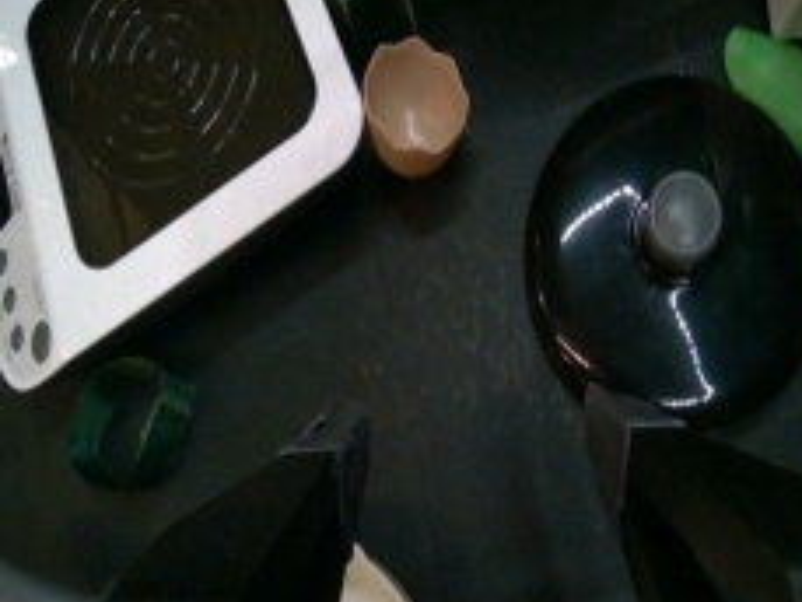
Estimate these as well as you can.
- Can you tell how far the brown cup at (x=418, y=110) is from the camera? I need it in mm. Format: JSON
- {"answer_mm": 243}
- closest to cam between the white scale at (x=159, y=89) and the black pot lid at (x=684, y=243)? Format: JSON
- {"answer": "black pot lid"}
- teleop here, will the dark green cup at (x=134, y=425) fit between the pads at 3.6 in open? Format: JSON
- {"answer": true}
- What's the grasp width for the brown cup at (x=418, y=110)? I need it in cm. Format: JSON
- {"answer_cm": 4.4}
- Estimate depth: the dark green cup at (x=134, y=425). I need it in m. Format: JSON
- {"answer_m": 0.247}
